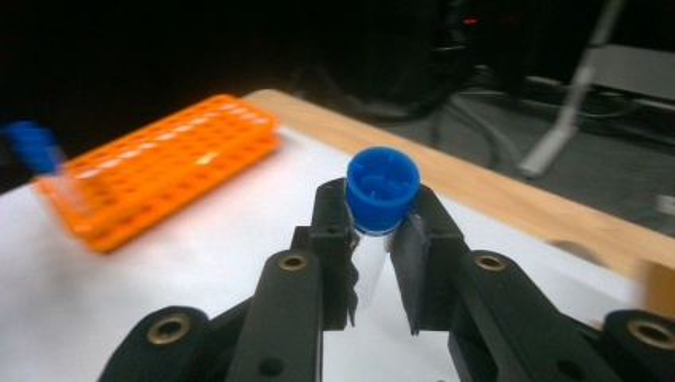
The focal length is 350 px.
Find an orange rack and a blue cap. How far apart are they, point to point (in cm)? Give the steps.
Orange rack: pixel (137, 179), depth ≈ 35.2 cm
Blue cap: pixel (382, 174), depth ≈ 8.9 cm
Gap in the image plane ≈ 21.5 cm
Depth gap = 35.2 - 8.9 = 26.3 cm
Total distance = sqrt(gap in the image plane^2 + depth gap^2) = sqrt(21.5^2 + 26.3^2) = 34.0 cm
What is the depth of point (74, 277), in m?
0.321
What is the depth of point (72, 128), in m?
0.816
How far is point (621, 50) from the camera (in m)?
1.240
